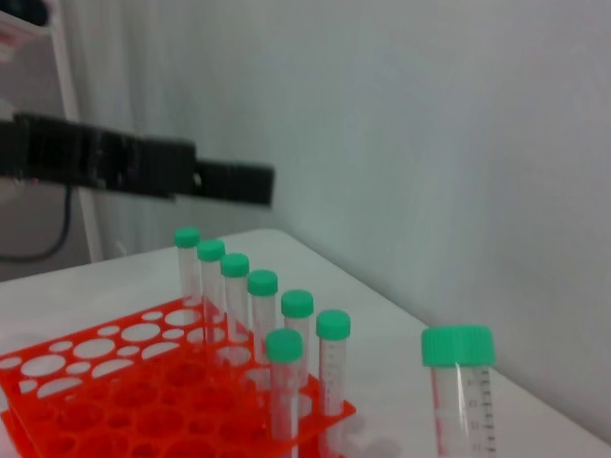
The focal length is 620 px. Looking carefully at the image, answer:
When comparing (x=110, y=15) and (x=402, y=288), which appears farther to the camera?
(x=110, y=15)

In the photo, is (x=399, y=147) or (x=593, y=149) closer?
(x=593, y=149)

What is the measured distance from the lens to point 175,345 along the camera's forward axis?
467 mm

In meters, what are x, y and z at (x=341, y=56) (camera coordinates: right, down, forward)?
(0.035, -0.168, 0.609)

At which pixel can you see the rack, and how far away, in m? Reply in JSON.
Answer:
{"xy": [112, 398], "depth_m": 0.399}

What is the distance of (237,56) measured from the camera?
781 millimetres

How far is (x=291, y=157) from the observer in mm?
726

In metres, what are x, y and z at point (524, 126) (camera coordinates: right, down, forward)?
(0.158, -0.074, 0.451)

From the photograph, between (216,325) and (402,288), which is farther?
(402,288)

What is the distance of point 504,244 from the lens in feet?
1.60

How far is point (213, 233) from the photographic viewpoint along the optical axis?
0.96 metres

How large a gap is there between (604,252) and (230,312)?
10.15 inches

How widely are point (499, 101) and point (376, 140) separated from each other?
14.9 centimetres

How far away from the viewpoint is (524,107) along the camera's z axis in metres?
0.45

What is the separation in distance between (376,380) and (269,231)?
0.31 metres

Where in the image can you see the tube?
[459,398]

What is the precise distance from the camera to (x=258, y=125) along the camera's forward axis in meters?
0.78

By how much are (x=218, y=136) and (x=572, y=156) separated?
0.55m

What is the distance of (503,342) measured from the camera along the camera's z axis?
0.51m
